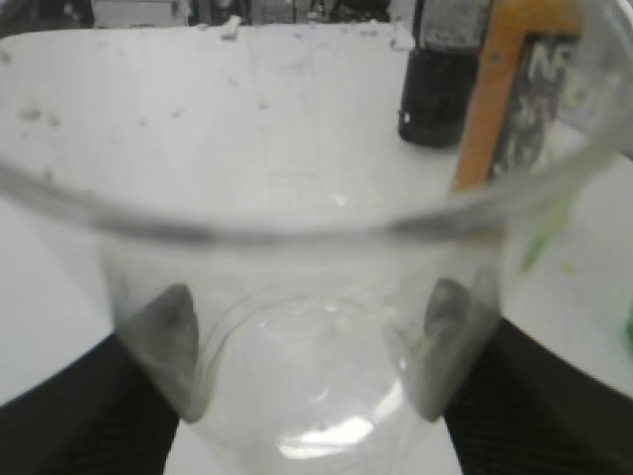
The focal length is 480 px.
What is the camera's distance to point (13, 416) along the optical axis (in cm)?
6.7

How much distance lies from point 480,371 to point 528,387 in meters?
0.017

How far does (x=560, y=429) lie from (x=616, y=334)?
0.236 metres

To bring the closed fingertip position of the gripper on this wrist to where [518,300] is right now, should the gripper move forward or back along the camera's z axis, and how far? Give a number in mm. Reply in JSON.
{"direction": "forward", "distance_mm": 154}

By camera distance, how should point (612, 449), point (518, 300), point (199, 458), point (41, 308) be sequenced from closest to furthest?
point (612, 449) < point (199, 458) < point (41, 308) < point (518, 300)

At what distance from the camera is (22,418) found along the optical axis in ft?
0.216

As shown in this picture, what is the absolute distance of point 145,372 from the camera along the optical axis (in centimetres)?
8.5

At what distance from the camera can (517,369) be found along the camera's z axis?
0.265 ft

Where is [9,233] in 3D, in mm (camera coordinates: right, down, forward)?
(-186, 8, 294)

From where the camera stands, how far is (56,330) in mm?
240

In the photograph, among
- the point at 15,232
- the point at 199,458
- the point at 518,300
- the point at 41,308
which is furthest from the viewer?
the point at 15,232

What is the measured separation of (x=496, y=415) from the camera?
3.36 inches

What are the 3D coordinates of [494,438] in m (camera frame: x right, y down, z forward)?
(0.031, 0.039, 0.086)

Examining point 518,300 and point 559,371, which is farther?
point 518,300

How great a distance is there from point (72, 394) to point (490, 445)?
0.071 metres

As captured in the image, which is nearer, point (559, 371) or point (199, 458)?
point (559, 371)

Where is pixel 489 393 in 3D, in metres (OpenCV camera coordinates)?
(0.031, 0.031, 0.088)

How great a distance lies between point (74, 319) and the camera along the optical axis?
24.7cm

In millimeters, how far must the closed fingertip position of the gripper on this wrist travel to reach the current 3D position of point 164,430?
42

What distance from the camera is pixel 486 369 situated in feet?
0.293

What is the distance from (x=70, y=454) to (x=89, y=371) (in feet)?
0.078

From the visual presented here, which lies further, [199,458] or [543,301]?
[543,301]

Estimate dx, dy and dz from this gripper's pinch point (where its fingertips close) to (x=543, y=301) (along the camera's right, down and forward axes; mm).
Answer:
(128, 21, 156)

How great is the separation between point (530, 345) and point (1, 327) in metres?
0.247

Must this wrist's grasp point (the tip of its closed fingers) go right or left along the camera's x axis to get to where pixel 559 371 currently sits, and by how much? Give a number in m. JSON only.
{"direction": "right", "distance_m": 0.041}

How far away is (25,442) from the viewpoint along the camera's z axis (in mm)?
60
